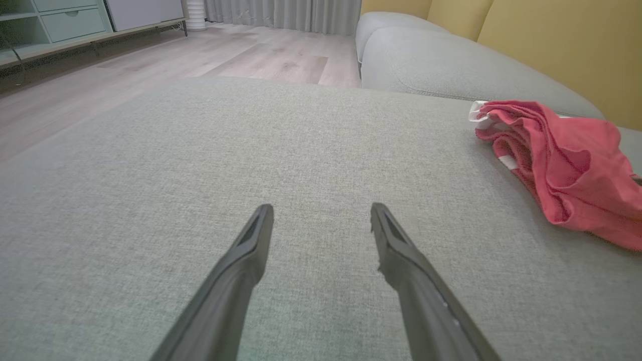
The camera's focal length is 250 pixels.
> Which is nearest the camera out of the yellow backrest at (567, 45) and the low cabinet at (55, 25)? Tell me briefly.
The yellow backrest is closest.
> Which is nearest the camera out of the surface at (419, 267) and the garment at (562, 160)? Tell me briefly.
The surface at (419, 267) is closest.
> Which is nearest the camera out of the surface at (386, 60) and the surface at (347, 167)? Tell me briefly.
The surface at (347, 167) is closest.
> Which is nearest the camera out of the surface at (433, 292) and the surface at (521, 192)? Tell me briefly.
The surface at (433, 292) is closest.
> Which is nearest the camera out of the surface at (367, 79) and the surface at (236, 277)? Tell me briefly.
The surface at (236, 277) is closest.
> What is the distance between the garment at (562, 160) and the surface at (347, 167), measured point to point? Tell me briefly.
The distance is about 15.1 cm.
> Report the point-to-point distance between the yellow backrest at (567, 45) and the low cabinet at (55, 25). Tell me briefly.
Somewhere around 238.9 cm.
